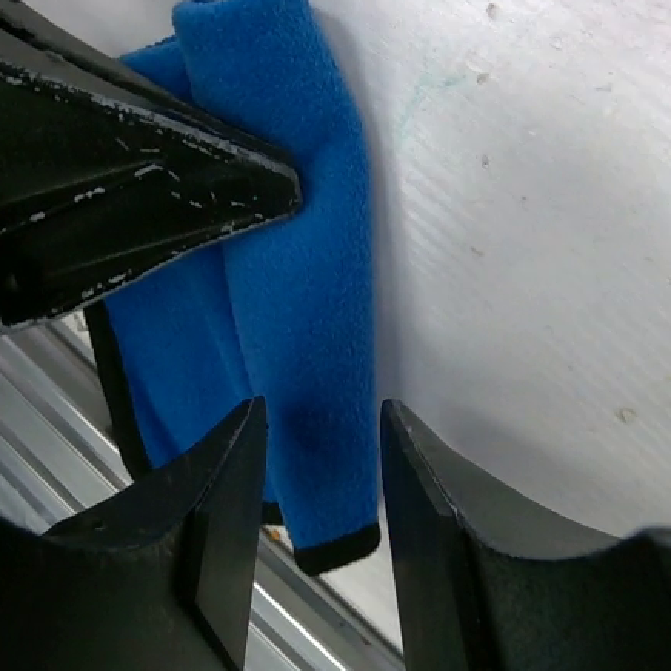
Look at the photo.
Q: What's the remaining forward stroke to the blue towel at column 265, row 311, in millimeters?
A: Roughly 31 millimeters.
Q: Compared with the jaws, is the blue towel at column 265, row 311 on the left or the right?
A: Left, no doubt.
